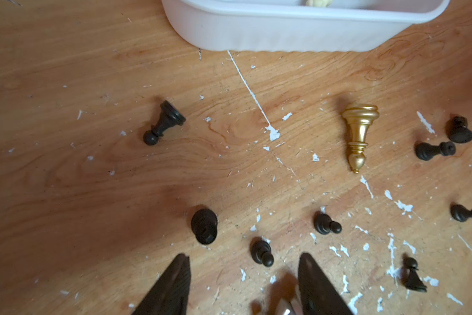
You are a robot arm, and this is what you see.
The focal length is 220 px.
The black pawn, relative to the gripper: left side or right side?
Right

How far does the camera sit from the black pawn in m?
0.155 m

